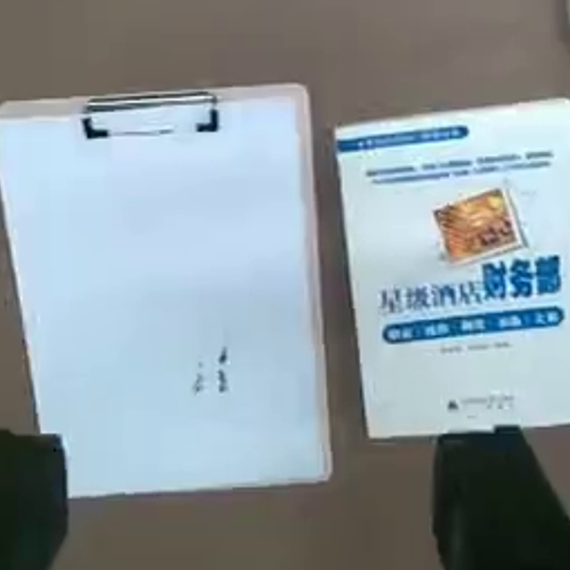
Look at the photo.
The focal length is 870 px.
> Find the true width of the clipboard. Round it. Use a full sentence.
The width across the clipboard works out to 22 centimeters.
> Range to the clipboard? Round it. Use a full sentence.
The camera sees the clipboard at a depth of 63 centimeters.
